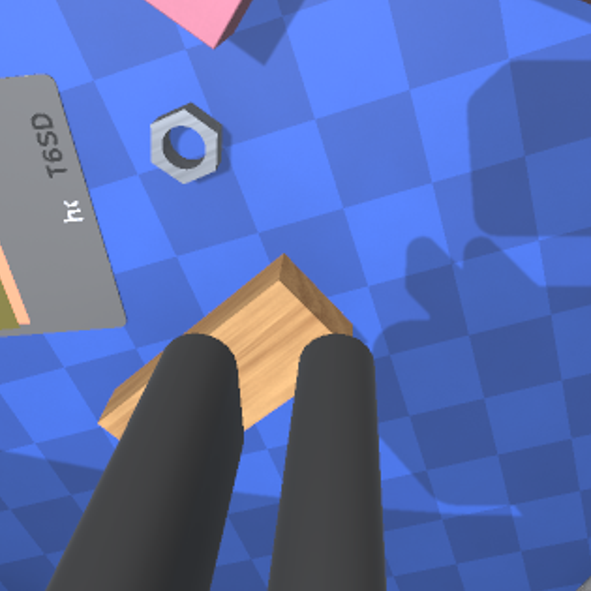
**Please report the distance between the lens and the nut at pixel column 173, row 156. (in meters)**
around 0.207 m

**The bolt at pixel column 590, row 584 — depth? (in meters)**
around 0.282 m

**So how far away from us is the card at pixel column 8, row 203 in this picture? (in meters)**
around 0.223 m

**Need depth of the surface at column 261, row 331 from the camera. (in meters)**
around 0.216 m

**How far is the surface at column 370, row 64 from where the picture was taken? (in meters)**
around 0.195 m

**Q: distance between the nut at pixel column 173, row 156 and the bolt at pixel column 590, row 584? (in meters)**
around 0.252 m

